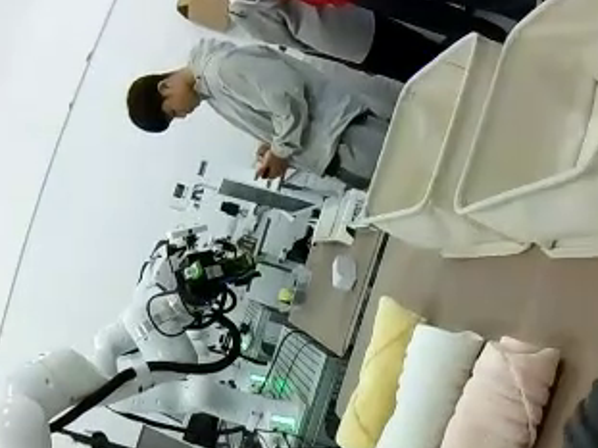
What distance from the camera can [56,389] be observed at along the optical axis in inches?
43.86

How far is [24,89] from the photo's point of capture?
5110 millimetres

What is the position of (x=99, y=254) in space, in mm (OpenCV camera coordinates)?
(-1566, 217, 5319)

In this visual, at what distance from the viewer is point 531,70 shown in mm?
717

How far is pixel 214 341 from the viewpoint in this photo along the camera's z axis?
129.1cm

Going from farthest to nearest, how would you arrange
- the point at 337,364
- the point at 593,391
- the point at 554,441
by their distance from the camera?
the point at 337,364, the point at 554,441, the point at 593,391

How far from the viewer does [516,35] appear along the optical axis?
716mm

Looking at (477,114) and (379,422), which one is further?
(379,422)

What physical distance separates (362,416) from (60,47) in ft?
16.219

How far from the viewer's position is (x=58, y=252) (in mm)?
5244

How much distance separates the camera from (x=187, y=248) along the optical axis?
4.167 feet

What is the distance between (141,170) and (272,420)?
357.2 cm

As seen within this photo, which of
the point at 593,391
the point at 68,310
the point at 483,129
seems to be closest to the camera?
the point at 593,391

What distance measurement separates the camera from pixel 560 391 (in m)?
0.599

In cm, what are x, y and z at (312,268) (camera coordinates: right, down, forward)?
(5.4, 17.8, 282.1)

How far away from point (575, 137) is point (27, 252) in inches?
199.60

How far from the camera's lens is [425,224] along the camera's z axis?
79.6 cm

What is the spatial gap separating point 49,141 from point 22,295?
3.957 feet

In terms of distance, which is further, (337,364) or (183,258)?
(337,364)

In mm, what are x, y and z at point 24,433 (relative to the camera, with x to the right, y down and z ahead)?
(-448, 325, 1030)

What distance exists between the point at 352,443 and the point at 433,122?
0.475m

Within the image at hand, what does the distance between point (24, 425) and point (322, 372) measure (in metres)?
1.216
